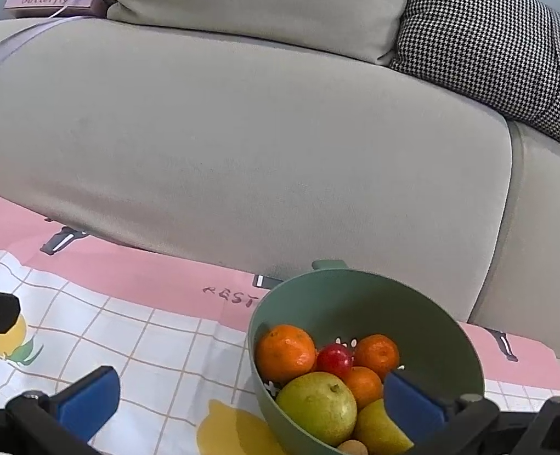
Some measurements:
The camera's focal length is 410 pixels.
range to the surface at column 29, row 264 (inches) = 15
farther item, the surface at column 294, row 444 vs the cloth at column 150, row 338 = cloth at column 150, row 338
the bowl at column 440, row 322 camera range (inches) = 14
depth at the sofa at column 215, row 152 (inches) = 19
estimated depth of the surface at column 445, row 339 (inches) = 13
